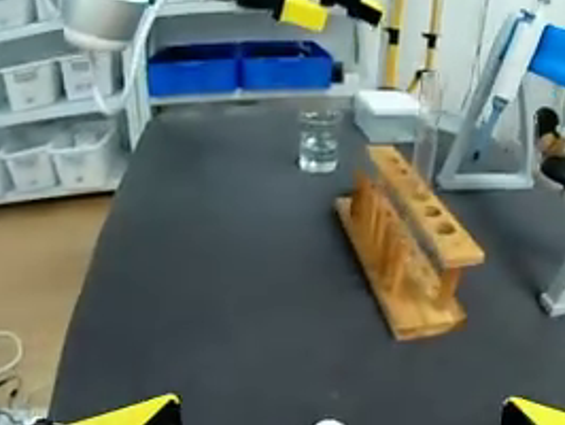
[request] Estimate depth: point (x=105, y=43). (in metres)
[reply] 0.495 metres.
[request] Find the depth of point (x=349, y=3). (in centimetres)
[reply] 45.4 centimetres.
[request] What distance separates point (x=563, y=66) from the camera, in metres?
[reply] 0.413 metres.
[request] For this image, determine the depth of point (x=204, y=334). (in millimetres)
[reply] 381 millimetres.
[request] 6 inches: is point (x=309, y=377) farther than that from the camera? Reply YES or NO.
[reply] YES.
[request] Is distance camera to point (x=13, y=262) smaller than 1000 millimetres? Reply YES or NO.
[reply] NO.
